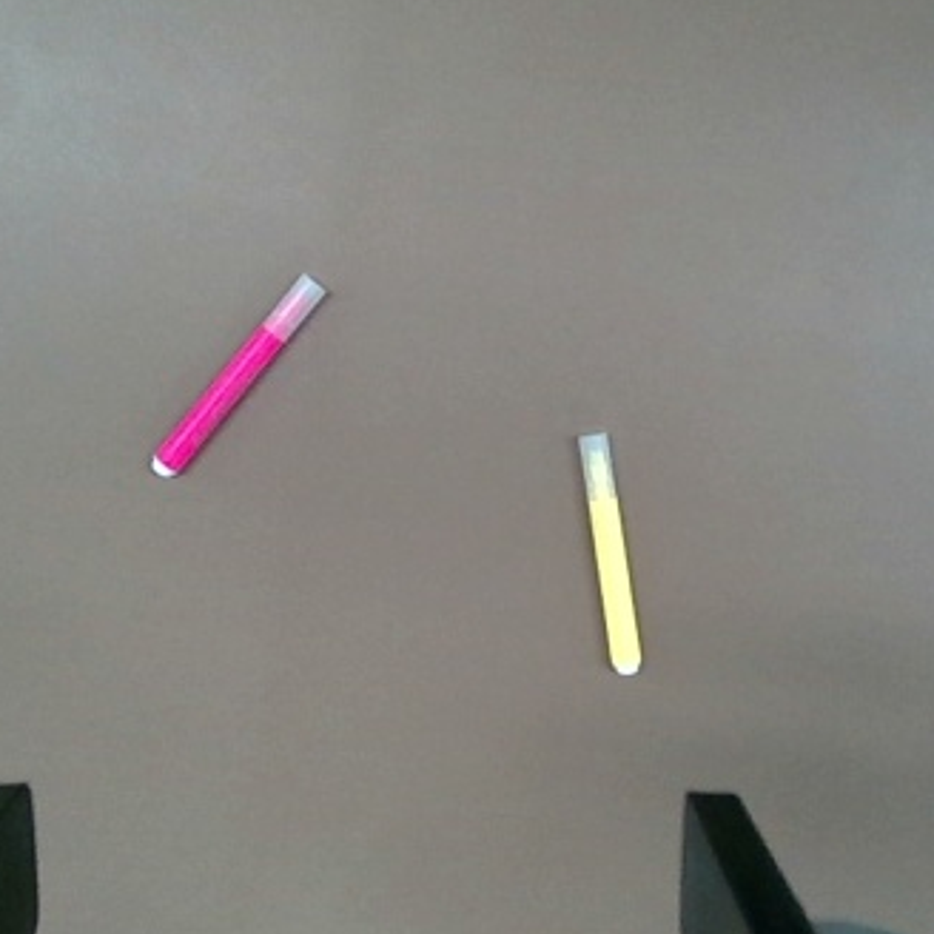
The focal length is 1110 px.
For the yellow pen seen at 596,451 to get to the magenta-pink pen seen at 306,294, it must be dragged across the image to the left.
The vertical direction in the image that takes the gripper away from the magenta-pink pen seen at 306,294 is down.
